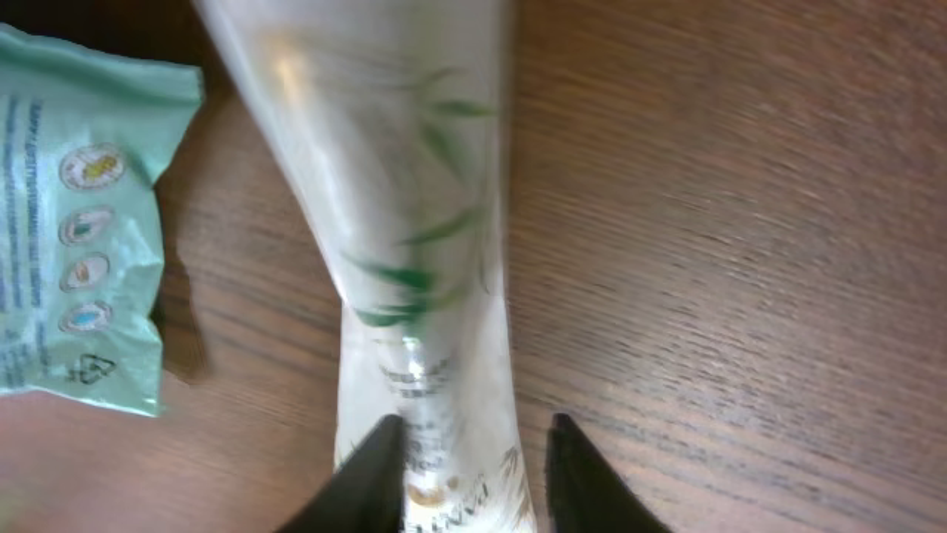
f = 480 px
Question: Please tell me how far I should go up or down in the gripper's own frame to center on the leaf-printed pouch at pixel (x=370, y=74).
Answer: 6.6 cm up.

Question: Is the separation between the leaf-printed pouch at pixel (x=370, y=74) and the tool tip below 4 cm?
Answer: No.

